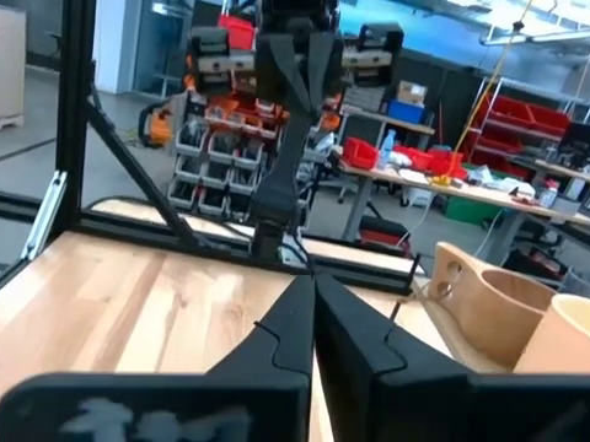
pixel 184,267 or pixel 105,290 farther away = pixel 184,267
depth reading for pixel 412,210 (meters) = 4.4
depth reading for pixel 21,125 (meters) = 4.0
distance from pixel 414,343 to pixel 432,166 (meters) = 2.8
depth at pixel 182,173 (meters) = 2.3
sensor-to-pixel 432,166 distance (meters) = 2.7
